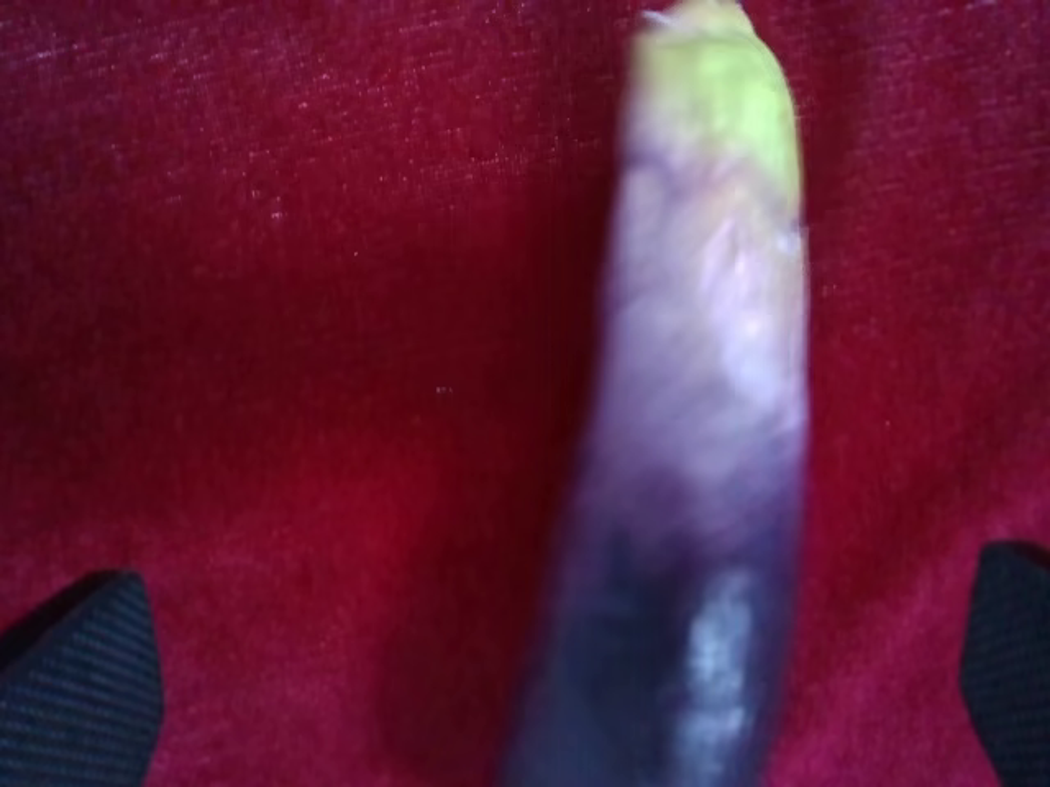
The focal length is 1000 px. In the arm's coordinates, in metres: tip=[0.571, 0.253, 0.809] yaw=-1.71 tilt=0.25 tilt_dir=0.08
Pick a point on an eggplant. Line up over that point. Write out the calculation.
Eggplant: pixel (706, 410)
Going straight down, the gripper lands at: (567, 487)
Offset right in the image ≈ 0.024 m
Offset up in the image ≈ 0.016 m
Image right, in the arm's axes = (cos(yaw), sin(yaw)) = (cos(-1.71), sin(-1.71)) = (-0.139, -0.990)
Image up, in the arm's axes = (-sin(yaw), cos(yaw)) = (0.990, -0.139)
Move = offset right * image right + offset up * image up = 0.024 * (-0.139, -0.990) + 0.016 * (0.990, -0.139) = (0.013, -0.026) m
Goal = tip + move = (0.571, 0.253) + (0.013, -0.026) = (0.584, 0.227) m
Distance to move = sqrt(0.013^2 + (-0.026)^2) = 0.029 m
Already lined up (within 0.02 m)? 0.029 >= 0.02, so no
